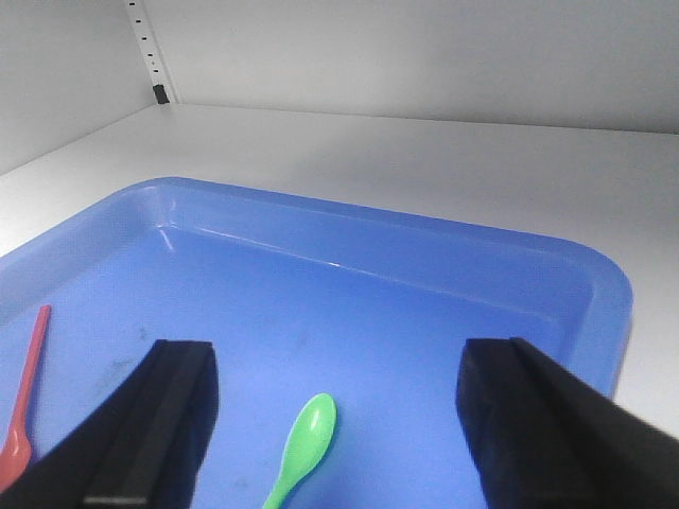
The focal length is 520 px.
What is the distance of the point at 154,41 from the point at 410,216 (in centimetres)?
49.1

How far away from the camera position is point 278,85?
0.56 meters

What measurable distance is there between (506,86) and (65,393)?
0.37m

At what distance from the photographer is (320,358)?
241 millimetres

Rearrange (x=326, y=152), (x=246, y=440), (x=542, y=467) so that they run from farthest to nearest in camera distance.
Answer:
1. (x=326, y=152)
2. (x=246, y=440)
3. (x=542, y=467)

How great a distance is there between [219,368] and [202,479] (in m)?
0.06

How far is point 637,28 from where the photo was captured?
354 millimetres

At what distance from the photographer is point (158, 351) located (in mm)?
103

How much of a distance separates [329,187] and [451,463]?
0.24m

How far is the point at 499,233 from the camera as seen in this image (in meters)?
0.25

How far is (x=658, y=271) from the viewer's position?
0.838 ft

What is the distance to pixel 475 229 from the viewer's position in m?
0.26

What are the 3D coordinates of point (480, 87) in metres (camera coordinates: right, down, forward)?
(0.117, -0.125, 0.436)

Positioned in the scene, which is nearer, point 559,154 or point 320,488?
point 320,488

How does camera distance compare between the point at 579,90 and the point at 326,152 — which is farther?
the point at 326,152

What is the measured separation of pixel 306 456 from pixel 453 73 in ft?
1.14

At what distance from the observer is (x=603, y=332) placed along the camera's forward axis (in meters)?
0.19

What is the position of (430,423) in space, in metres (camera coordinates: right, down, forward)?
(0.035, 0.072, 0.203)

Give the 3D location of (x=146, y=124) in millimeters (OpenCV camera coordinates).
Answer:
(-222, -131, 610)

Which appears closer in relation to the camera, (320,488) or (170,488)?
(170,488)

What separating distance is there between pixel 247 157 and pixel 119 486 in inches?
16.62

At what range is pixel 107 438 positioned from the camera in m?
0.08

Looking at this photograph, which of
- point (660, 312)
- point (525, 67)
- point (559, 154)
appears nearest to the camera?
point (660, 312)
